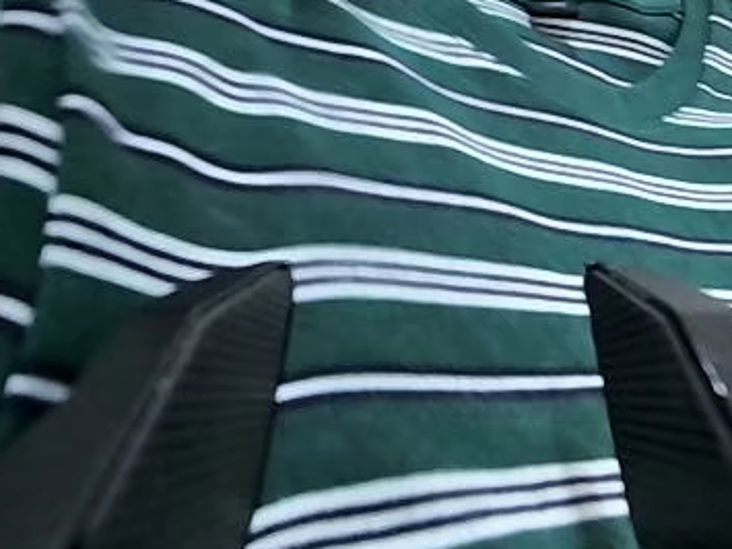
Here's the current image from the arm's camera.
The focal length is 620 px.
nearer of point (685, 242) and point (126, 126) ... point (126, 126)
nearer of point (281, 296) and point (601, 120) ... point (281, 296)
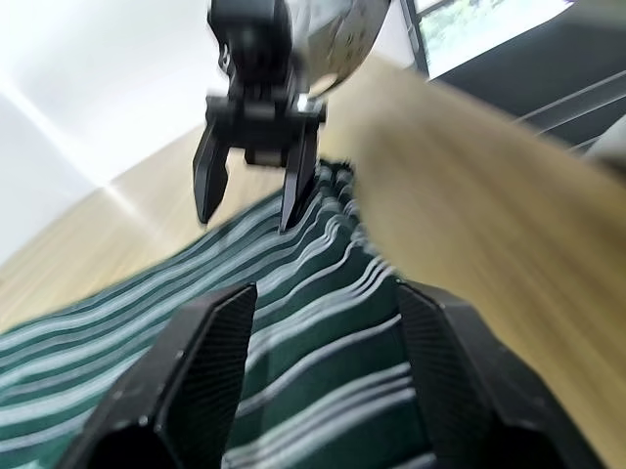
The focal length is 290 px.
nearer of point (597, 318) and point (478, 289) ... point (597, 318)
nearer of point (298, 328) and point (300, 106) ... point (298, 328)
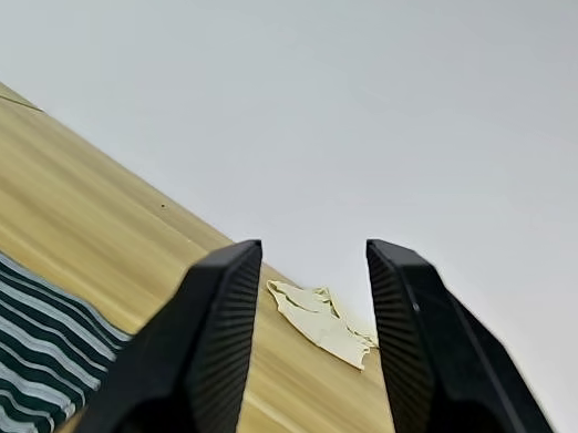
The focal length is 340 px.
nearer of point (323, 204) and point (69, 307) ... point (69, 307)
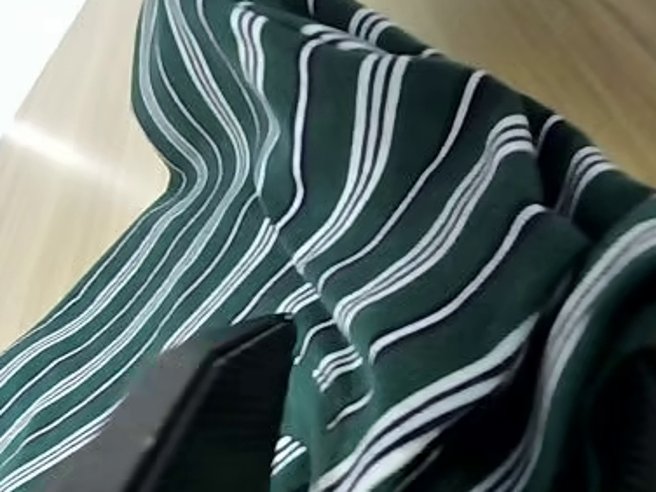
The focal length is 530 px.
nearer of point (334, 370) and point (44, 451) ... point (334, 370)
